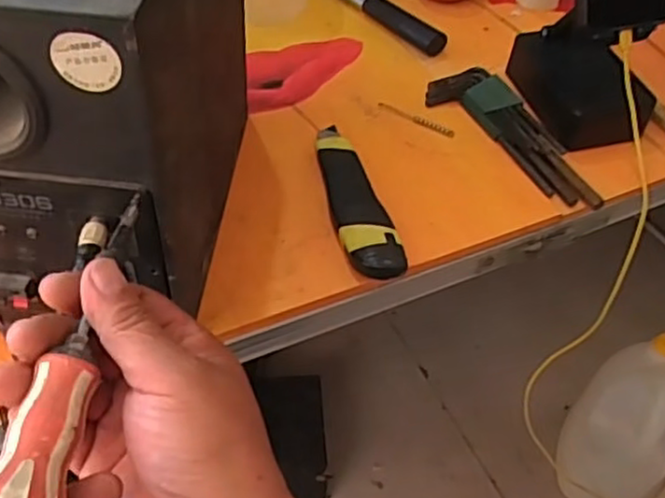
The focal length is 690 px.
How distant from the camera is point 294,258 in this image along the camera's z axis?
1.571ft

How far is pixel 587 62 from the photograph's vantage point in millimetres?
568

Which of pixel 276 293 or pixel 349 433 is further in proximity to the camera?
pixel 349 433

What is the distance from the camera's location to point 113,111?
0.956 ft

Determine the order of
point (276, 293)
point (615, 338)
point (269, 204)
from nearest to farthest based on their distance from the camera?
point (276, 293) < point (269, 204) < point (615, 338)

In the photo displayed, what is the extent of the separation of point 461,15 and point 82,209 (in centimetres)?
48.9

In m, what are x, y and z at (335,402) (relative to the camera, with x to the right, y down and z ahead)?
(0.005, 0.230, 1.026)

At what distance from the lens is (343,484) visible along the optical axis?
916mm

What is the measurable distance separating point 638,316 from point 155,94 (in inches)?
45.28

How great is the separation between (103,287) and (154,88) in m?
0.09

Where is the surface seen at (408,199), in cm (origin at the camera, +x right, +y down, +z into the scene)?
(5.8, -3.8, 52.9)

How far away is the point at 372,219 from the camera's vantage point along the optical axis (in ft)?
1.60

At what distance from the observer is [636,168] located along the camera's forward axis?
1.797 feet

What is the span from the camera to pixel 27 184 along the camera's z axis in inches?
12.87

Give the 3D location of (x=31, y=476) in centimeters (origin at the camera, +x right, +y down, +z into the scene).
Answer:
(-10.5, 7.9, 23.5)

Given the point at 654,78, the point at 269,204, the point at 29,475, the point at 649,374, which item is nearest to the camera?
the point at 29,475

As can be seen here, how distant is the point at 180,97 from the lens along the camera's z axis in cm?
34.3

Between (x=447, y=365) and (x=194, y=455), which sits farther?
(x=447, y=365)

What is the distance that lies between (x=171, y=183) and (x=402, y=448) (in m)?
0.71

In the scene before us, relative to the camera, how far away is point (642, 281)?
122.0 centimetres

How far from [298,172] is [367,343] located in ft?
1.94

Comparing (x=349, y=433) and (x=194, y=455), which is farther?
(x=349, y=433)

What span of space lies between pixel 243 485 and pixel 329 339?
834 millimetres
